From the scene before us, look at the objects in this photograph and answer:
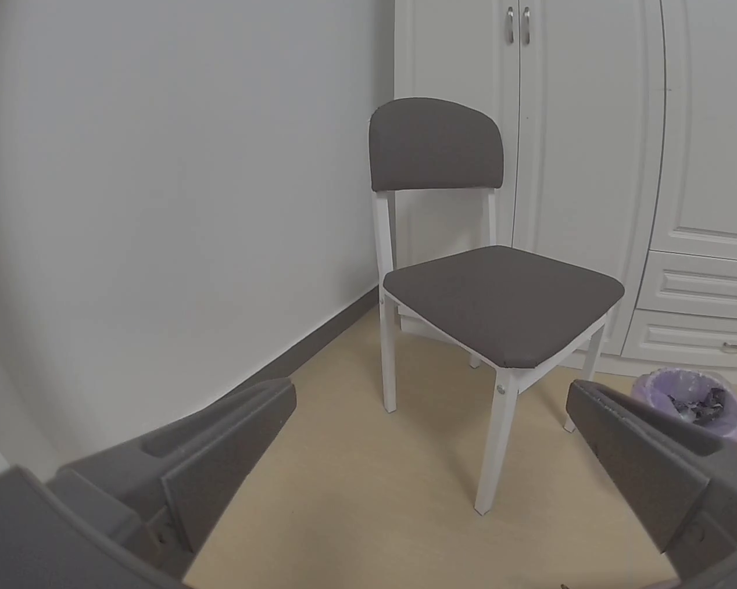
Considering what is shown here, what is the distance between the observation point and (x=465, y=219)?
86.4 centimetres

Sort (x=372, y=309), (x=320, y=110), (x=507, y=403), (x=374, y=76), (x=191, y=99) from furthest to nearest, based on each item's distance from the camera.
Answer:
(x=372, y=309) > (x=374, y=76) > (x=320, y=110) > (x=191, y=99) > (x=507, y=403)

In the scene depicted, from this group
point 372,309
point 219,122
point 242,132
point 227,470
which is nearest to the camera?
point 227,470

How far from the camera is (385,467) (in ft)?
2.267

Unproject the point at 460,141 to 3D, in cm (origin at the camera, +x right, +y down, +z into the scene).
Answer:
(20.3, -34.8, 60.7)

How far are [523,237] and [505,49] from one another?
1.792ft

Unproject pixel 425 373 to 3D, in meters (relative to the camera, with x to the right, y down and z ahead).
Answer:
(0.181, 0.262, 0.985)

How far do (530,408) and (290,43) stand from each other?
1274mm

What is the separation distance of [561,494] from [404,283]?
590 mm

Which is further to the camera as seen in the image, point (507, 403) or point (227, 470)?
point (507, 403)

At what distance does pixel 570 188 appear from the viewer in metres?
0.656

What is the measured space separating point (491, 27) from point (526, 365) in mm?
861

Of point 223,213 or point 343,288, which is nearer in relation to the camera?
point 223,213

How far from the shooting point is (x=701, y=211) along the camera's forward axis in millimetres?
466

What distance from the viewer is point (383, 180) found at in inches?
22.45

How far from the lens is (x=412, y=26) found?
2.265 feet

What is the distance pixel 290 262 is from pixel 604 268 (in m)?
0.939

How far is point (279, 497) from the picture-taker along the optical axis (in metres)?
0.632

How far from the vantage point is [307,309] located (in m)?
1.058

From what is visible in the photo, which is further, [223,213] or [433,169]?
[223,213]

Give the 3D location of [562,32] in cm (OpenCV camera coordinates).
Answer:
(47.7, -66.6, 48.1)

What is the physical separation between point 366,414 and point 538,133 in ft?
2.997

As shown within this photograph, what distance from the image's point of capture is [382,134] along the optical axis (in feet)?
1.764
